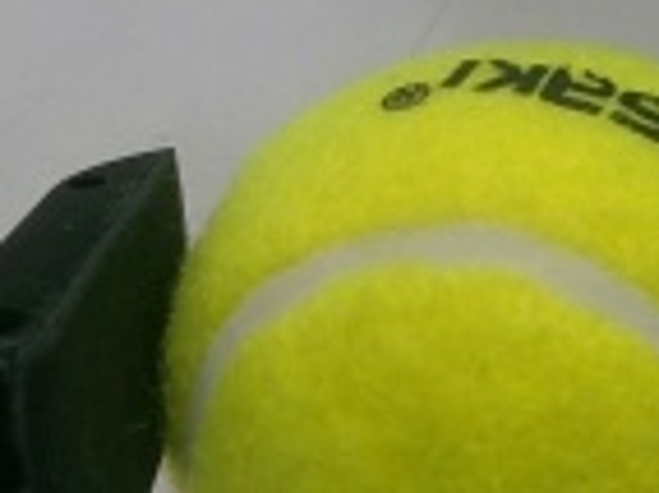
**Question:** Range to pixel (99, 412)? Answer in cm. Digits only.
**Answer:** 8.6

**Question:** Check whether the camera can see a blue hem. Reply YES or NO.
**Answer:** NO

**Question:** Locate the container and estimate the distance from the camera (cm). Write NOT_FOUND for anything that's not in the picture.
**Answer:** NOT_FOUND

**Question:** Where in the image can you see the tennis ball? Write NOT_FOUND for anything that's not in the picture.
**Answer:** (523, 416)

